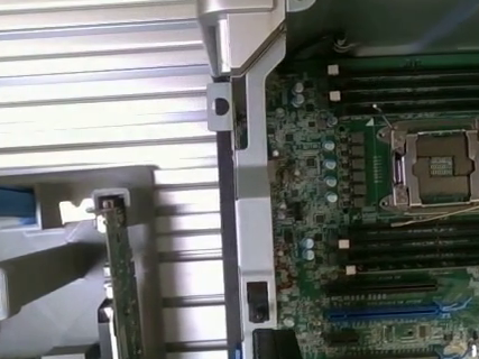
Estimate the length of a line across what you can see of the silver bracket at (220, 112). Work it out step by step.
Real size: about 2.4 cm
Opposite edges: (219, 83), (221, 130)
Apparent size = sqrt((221 - 219)^2 + (130 - 83)^2) = 47 px
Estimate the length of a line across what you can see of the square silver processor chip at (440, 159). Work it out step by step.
Real size: about 7.3 cm
Opposite edges: (439, 120), (442, 211)
Apparent size = sqrt((442 - 439)^2 + (211 - 120)^2) = 91 px
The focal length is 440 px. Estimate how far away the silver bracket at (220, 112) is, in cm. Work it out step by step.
Distance = focal length * real size / apparent size = 440 * 2.4 / 47 = 22.5 cm
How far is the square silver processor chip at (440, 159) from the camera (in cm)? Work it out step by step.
Distance = focal length * real size / apparent size = 440 * 7.3 / 91 = 35.3 cm
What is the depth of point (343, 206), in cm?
35.5
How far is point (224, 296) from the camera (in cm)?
36.7
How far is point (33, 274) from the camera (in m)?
0.28
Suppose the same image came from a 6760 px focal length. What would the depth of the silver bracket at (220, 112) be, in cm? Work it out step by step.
Distance = focal length * real size / apparent size = 6760 * 2.4 / 47 = 345.2 cm
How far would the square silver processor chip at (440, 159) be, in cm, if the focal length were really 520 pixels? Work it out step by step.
Distance = focal length * real size / apparent size = 520 * 7.3 / 91 = 41.7 cm
